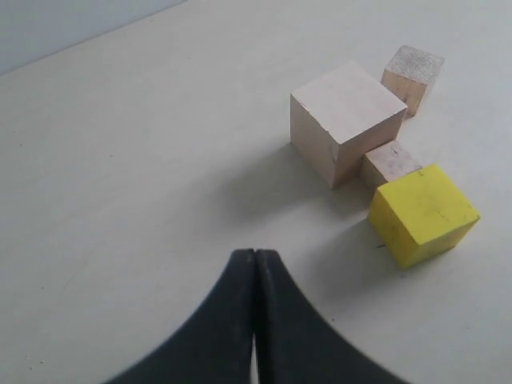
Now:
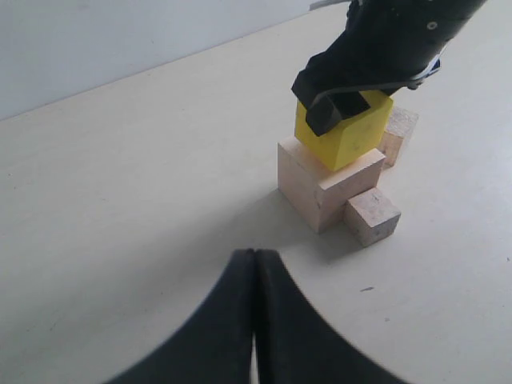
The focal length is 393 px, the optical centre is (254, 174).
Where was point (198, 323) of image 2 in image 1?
on the gripper
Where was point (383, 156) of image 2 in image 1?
[405, 106]
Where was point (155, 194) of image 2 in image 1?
[164, 149]
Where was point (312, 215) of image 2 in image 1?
[326, 170]
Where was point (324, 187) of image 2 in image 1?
[339, 141]
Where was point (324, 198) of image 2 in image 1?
[339, 153]
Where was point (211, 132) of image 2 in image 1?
[220, 83]
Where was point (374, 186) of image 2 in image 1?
[394, 139]
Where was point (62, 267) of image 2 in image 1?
[73, 225]
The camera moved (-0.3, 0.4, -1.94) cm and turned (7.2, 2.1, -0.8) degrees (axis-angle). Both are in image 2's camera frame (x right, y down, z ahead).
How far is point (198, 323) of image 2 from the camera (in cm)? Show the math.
In image 1: it moves with the camera, so can't triangulate
Estimated depth ≈ 7.6 cm
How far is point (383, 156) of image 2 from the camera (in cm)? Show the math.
In image 1: (405, 106)
Lens distortion: small
Without the rotation = (405, 106) rotated by (-7.2, -2.1, 0.8) degrees = (387, 159)
Parallax in x = 387 - 383 = 4 px, too small to triangulate
Estimated depth ≈ 39.7 cm
